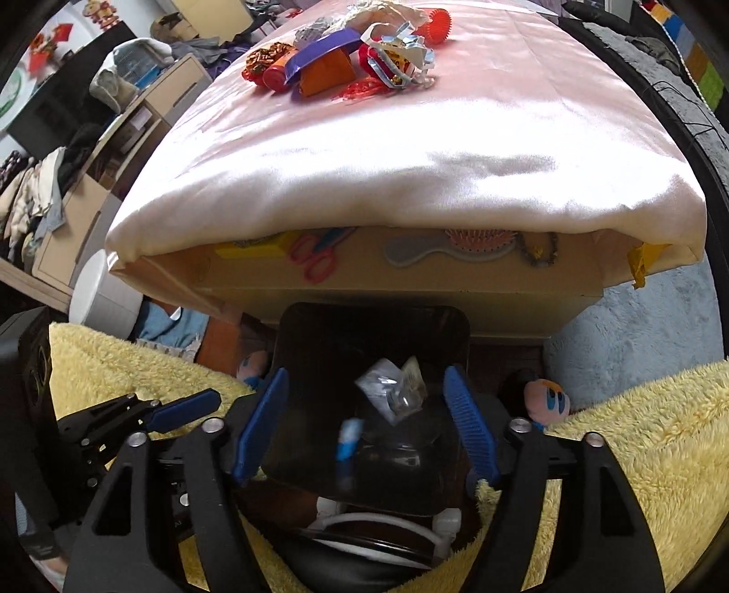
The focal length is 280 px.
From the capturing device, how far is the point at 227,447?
0.068 metres

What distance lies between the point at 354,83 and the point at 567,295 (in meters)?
0.251

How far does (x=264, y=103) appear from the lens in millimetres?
186

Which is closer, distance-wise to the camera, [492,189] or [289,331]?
[492,189]

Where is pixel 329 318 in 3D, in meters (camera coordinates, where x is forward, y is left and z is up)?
(0.276, 0.033, -0.018)

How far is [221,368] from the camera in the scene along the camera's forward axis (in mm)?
579

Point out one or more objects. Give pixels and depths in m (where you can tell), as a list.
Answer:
- white cylinder (103, 296)
- crumpled silver blister pack (393, 391)
- pink tablecloth (410, 152): 0.111 m

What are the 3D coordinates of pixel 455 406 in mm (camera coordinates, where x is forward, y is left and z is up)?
(102, -37, -42)

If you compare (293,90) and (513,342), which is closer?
(293,90)

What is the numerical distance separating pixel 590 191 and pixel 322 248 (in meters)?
0.257

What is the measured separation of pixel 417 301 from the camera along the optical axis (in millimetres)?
272

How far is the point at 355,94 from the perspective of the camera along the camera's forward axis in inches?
5.58

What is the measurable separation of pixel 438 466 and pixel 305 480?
125 mm

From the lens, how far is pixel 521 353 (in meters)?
0.407

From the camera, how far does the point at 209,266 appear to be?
36.1cm

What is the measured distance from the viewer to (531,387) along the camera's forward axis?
0.314 meters

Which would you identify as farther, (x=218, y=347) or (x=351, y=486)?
(x=218, y=347)

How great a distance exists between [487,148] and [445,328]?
6.50 inches
